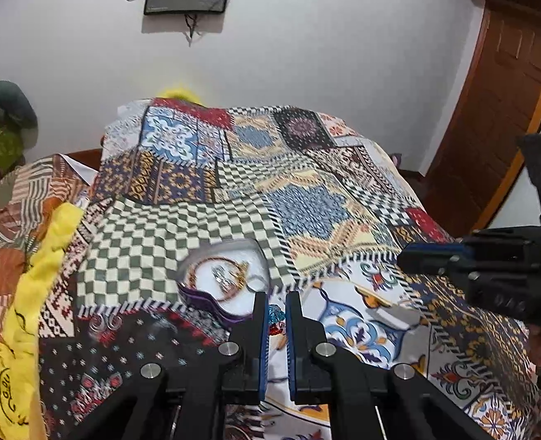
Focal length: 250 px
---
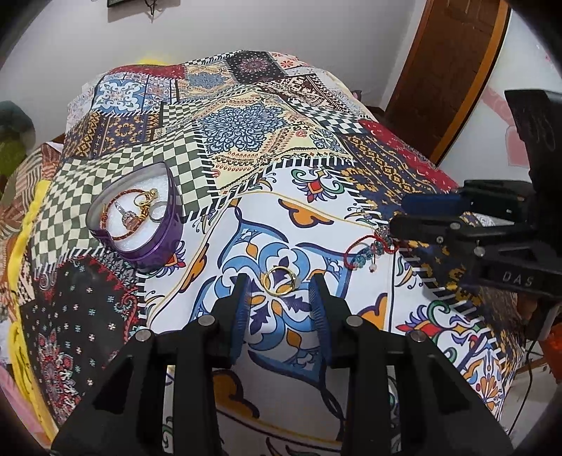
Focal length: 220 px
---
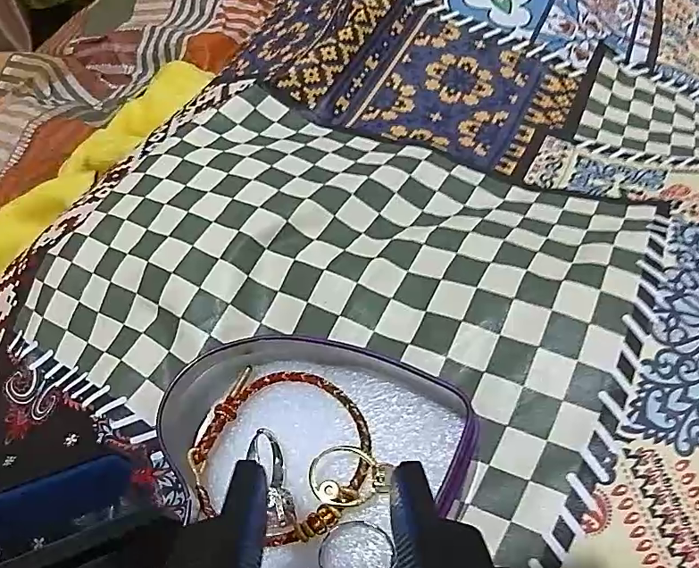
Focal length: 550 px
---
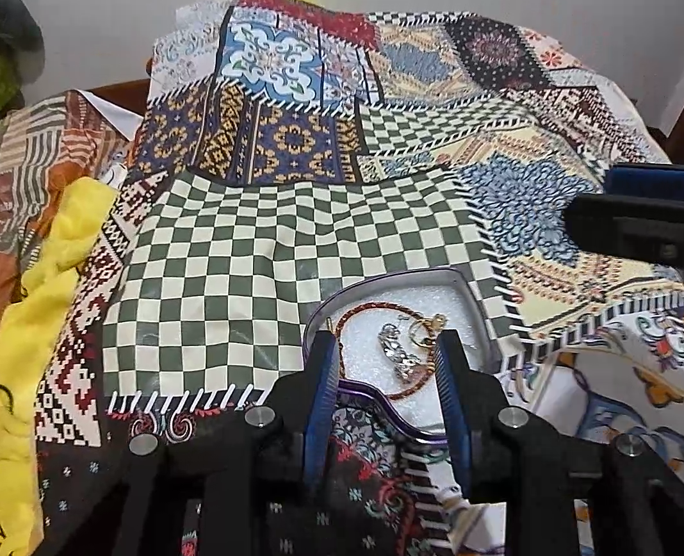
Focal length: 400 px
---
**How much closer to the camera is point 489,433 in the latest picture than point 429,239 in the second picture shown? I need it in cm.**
3.8 cm

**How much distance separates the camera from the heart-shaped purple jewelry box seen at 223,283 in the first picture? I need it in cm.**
24.5 cm

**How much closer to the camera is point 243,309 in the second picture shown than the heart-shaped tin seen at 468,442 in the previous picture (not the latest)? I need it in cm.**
4.8 cm

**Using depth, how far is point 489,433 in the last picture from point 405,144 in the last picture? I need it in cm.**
36.5 cm

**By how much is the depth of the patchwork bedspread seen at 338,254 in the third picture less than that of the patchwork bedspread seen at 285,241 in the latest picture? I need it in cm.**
4.0 cm

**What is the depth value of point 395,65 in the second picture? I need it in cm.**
138.9 cm

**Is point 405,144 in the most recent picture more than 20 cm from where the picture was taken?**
yes

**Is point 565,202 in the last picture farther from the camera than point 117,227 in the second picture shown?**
yes

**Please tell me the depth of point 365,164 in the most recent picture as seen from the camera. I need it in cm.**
36.5 cm

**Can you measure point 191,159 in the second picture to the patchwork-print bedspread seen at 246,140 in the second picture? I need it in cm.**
7.0 cm

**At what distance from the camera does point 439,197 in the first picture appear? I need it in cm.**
177.6 cm

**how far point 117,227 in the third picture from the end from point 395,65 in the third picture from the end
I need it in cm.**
230.5 cm

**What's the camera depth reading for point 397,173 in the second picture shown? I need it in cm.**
24.3 cm

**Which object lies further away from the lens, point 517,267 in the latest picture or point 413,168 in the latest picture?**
point 413,168 in the latest picture

